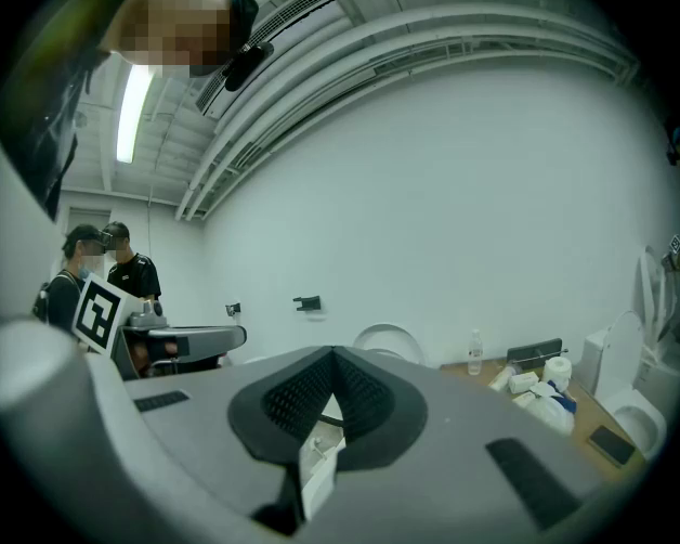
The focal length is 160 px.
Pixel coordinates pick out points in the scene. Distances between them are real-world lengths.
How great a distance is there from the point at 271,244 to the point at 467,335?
147.3 centimetres

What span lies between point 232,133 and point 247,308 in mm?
1630

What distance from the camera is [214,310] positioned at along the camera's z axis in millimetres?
1975

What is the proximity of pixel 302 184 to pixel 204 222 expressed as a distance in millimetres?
2305

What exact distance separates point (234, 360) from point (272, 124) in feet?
8.513

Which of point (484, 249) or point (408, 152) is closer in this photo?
point (484, 249)

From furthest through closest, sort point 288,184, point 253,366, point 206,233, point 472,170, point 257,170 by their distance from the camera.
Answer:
point 206,233 → point 257,170 → point 288,184 → point 472,170 → point 253,366

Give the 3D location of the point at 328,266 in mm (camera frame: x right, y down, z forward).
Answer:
(-72, -38, 1029)

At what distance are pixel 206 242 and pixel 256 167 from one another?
150.4cm

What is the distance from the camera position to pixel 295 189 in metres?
1.178

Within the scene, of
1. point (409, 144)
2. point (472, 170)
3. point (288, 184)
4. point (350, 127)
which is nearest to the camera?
point (472, 170)

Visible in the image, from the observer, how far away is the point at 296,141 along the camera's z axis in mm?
1192

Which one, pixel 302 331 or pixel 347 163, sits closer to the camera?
pixel 347 163

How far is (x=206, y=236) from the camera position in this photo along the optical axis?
2.124 m

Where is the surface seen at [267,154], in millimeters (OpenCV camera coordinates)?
(-676, -1105, 1257)

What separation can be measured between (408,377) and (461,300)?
0.813 m

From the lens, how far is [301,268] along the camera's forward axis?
1.144 metres

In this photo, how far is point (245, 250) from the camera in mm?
1521

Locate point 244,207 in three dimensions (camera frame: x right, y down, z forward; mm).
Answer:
(-1048, -703, 1559)

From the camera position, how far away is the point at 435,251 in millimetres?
720

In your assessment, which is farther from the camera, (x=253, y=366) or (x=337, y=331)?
(x=337, y=331)

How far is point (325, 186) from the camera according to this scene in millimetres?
1033

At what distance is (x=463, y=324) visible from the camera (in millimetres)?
654
